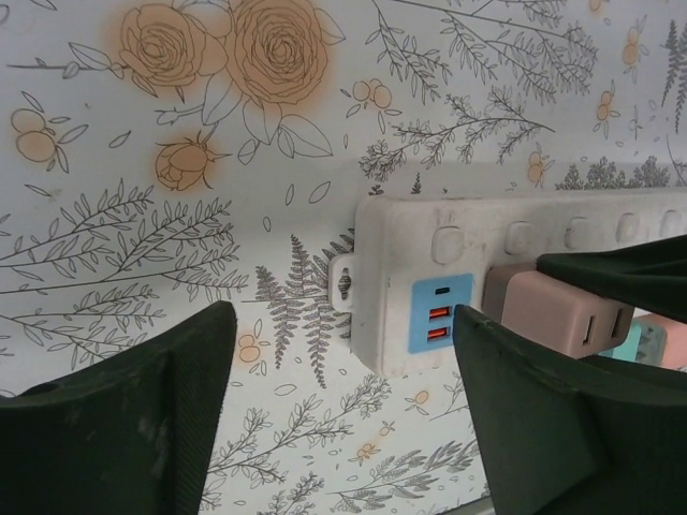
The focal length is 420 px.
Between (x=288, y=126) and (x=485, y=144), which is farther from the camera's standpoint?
(x=485, y=144)

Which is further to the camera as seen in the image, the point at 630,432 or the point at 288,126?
the point at 288,126

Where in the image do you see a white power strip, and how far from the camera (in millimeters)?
(429, 258), 177 millimeters

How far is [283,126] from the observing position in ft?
0.550

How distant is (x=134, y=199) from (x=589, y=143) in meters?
0.247

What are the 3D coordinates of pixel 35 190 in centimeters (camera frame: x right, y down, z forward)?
(-10.0, -2.2, 13.7)

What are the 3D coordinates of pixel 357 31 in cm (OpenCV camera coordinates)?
(0.8, -9.3, 17.1)

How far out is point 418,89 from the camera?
0.189 m

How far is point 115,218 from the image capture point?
14.9 centimetres

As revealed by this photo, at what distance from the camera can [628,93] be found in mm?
252

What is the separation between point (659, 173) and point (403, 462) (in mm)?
257

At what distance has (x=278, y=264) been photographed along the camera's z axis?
0.180m

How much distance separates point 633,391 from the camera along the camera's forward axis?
2.83 inches

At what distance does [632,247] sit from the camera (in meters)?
0.176

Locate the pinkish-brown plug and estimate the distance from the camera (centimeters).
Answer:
(553, 312), 16.3 centimeters

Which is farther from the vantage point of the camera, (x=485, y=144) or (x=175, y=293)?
(x=485, y=144)

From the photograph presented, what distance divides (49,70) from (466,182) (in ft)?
0.584

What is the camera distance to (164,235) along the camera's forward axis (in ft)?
0.519

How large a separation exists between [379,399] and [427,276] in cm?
8.3
